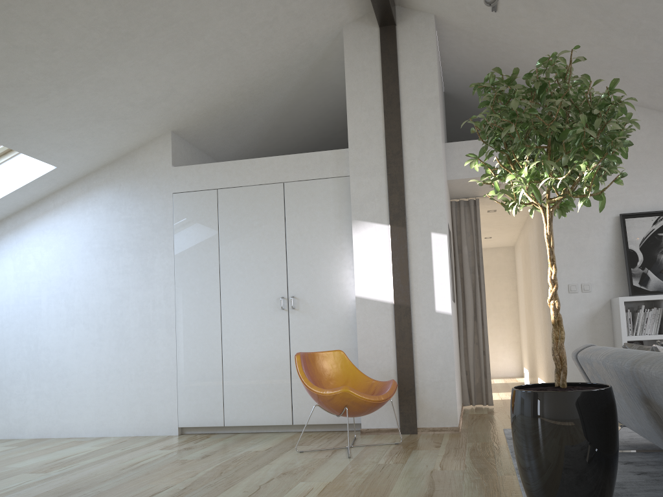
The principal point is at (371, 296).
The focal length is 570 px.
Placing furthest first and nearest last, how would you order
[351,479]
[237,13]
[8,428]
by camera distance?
[8,428] > [237,13] > [351,479]

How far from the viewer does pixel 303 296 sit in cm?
511

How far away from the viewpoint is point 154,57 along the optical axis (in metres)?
4.39

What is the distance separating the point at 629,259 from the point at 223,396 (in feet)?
12.7

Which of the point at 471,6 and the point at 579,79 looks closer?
the point at 579,79

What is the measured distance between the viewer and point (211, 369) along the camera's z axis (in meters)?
5.22

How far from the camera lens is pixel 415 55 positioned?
491cm

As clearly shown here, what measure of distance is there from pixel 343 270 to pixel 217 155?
2.30 meters

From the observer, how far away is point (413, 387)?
4.72 m

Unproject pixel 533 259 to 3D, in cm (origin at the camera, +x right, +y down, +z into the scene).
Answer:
(204, -46, 721)

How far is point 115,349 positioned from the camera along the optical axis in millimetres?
5398

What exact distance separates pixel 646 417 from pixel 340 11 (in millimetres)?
3965

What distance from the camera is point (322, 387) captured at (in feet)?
14.4

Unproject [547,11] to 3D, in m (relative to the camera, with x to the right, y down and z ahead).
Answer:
(1.33, -2.15, 4.33)

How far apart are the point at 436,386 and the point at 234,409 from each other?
1846mm

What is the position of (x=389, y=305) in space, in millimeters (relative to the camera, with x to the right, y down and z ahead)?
(152, 75, 4817)

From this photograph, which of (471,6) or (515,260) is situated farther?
(515,260)

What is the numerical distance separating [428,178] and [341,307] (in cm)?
134

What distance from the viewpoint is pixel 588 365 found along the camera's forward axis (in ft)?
11.3

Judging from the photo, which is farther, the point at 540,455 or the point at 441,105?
the point at 441,105

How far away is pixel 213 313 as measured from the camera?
207 inches

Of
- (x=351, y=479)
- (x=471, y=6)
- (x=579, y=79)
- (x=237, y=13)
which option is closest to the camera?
(x=579, y=79)

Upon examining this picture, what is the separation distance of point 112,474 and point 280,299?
2011 millimetres
